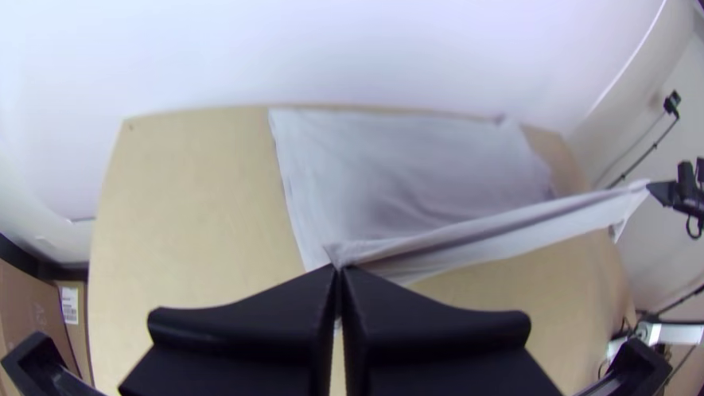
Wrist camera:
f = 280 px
Give me the range from the camera to point (529, 0).
Around 0.340m
What's the front-to-back distance from point (405, 190) to point (330, 99), relative to the camera?
Around 0.069m
Is point (107, 227) nearer the camera than point (430, 54) is?
Yes
Camera-to-point (238, 2) range?
Around 0.270m
what's the real distance point (354, 98) to point (107, 227)
Around 0.460m
Estimate the distance that separates point (430, 54) and point (330, 99).
Around 0.205m
Distance of point (354, 98) from the lens?
Around 0.490m
What is the true 3D distance from point (405, 190) to point (238, 2)?
Around 0.361m
